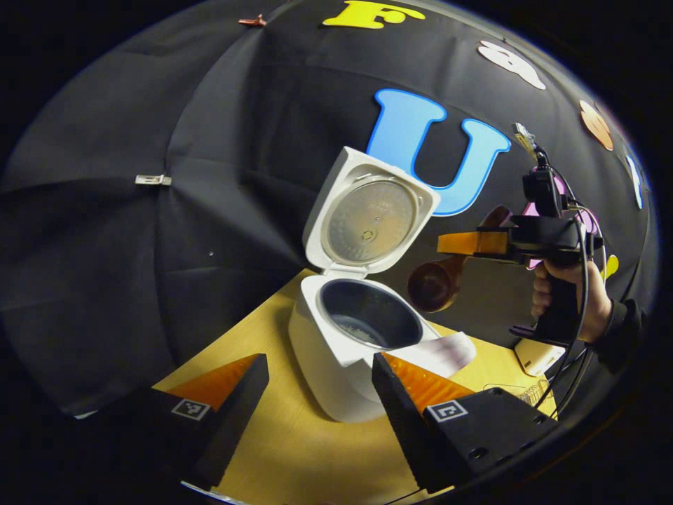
Prompt: Quick check: how far is the table at <266, 337> from point <374, 405>? A rough figure will do.
Response: 268 mm.

Prompt: Quick check: how far is the white rice cooker at <322, 365> from the dark inner pot at <369, 322>? A rough figure will do.
Response: 240 mm.

Prompt: Quick check: how far is point <291, 264> from point <357, 159>? A rough figure will do.
Response: 522 mm.

Prompt: Quick check: how far is point <343, 177> from point <473, 334>? A rough figure will do.
Response: 744 mm.

Prompt: Quick check: how far is point <326, 116> from point <158, 151>? A rough figure will do.
Response: 430 mm.

Prompt: How far does the camera sit from the dark inner pot at <369, 322>? A rough figure will do.
Response: 485 mm.

Prompt: I need to know: is the white rice cooker at <322, 365> nearer the camera than the table at <266, 337> is?
Response: Yep.

Prompt: What distance is point <158, 151> from the camera at? A rough figure will do.
Response: 373 mm.

